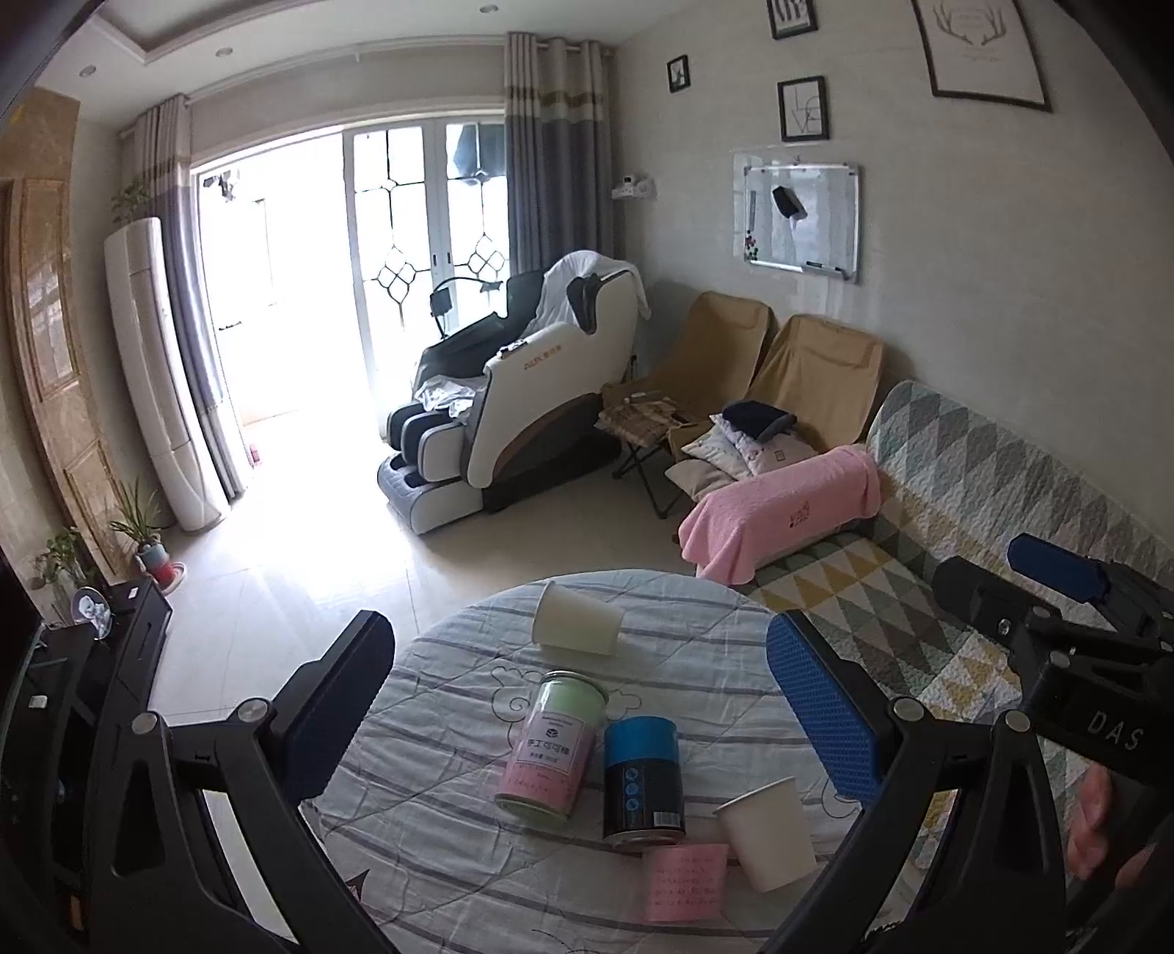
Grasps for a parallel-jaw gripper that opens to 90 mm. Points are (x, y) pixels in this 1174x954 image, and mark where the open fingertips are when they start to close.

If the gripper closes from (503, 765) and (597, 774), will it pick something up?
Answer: Yes

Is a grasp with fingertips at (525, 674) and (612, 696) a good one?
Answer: No

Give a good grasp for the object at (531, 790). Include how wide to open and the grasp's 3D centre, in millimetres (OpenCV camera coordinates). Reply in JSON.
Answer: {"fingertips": [[508, 749], [599, 768]], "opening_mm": 80, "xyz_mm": [-20, 237, 336]}

